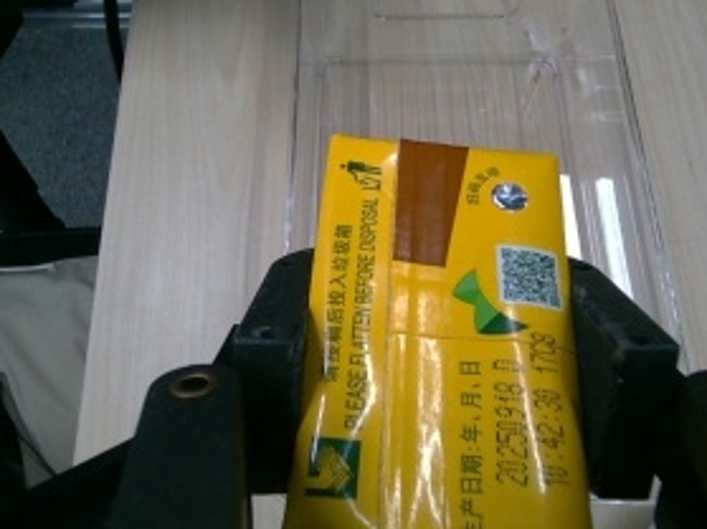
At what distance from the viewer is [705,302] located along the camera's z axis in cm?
29.1

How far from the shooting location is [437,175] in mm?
91

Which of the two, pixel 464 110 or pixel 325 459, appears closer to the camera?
pixel 325 459

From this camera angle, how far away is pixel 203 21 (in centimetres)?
36.4

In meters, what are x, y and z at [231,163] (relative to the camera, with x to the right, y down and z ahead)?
(-0.071, -0.060, 0.327)

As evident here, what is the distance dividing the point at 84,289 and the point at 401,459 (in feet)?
1.25

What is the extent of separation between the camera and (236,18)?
364 millimetres

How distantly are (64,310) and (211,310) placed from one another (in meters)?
0.16

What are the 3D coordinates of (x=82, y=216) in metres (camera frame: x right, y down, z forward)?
(-0.499, -0.090, 1.031)

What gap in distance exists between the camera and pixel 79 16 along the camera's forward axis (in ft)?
3.83

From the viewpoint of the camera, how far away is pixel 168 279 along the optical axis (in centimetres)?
30.4

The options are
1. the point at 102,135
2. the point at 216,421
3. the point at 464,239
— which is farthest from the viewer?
the point at 102,135

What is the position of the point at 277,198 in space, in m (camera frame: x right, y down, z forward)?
(-0.043, -0.038, 0.319)

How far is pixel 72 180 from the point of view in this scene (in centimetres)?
105.6

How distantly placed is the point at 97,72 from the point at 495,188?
1241 mm

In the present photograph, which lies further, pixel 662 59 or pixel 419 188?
pixel 662 59

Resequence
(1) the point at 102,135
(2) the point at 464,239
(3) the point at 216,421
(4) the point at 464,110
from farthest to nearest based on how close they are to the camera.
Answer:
(1) the point at 102,135, (4) the point at 464,110, (2) the point at 464,239, (3) the point at 216,421

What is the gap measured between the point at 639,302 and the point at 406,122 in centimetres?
16.8

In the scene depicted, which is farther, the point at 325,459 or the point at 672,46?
the point at 672,46

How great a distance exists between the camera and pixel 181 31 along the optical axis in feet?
1.19

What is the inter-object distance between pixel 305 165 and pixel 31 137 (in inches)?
39.09

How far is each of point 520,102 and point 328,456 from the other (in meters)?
0.31

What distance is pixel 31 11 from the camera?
1.18 m
